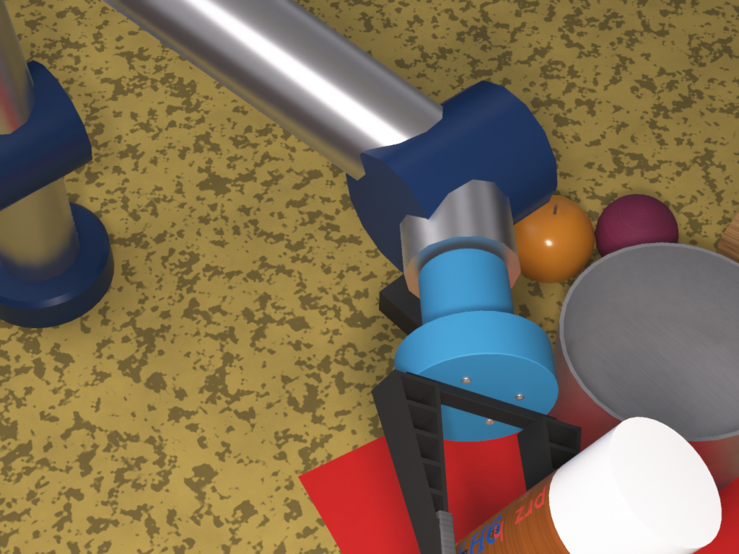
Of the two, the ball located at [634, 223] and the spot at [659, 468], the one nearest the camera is the spot at [659, 468].
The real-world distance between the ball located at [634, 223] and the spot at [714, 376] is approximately 13.4 cm.
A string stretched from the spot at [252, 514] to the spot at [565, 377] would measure 24.7 cm.
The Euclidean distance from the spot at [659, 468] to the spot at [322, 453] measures 47.7 cm.
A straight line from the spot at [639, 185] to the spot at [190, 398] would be 43.2 cm long.
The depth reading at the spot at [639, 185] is 116.6 cm.
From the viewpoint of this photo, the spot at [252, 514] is 97.7 cm away.
